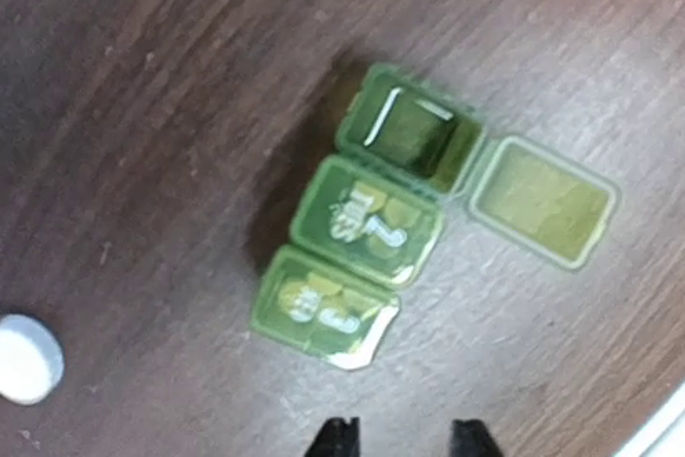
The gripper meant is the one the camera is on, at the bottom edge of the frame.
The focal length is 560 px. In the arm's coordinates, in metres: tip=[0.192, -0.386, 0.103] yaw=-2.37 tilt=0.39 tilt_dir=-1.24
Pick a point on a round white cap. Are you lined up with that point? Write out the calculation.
Round white cap: pixel (20, 354)
Where the gripper would land: (366, 318)
Offset right in the picture ≈ -0.121 m
Offset up in the picture ≈ -0.021 m
Picture right, in the arm's axes = (cos(yaw), sin(yaw)) = (cos(-2.37), sin(-2.37)) = (-0.717, -0.697)
Picture up, in the arm's axes = (-sin(yaw), cos(yaw)) = (0.697, -0.717)
Move = offset right × picture right + offset up × picture up = -0.121 × (-0.717, -0.697) + (-0.021) × (0.697, -0.717) = (0.072, 0.099) m
New position = tip + move = (0.192, -0.386) + (0.072, 0.099) = (0.264, -0.287) m
Distance to move = √(0.072² + 0.099²) = 0.122 m
Lined up (within 0.02 m)? 0.122 ≥ 0.02, so no
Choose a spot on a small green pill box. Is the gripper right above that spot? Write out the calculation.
Small green pill box: pixel (315, 307)
Where the gripper would land: (366, 318)
Offset right in the picture ≈ -0.015 m
Offset up in the picture ≈ 0.003 m
Picture right, in the arm's axes = (cos(yaw), sin(yaw)) = (cos(-2.37), sin(-2.37)) = (-0.717, -0.697)
Picture up, in the arm's axes = (-sin(yaw), cos(yaw)) = (0.697, -0.717)
Move = offset right × picture right + offset up × picture up = -0.015 × (-0.717, -0.697) + 0.003 × (0.697, -0.717) = (0.013, 0.008) m
New position = tip + move = (0.192, -0.386) + (0.013, 0.008) = (0.205, -0.378) m
Distance to move = √(0.013² + 0.008²) = 0.015 m
Lined up (within 0.02 m)? 0.015 < 0.02, so yes
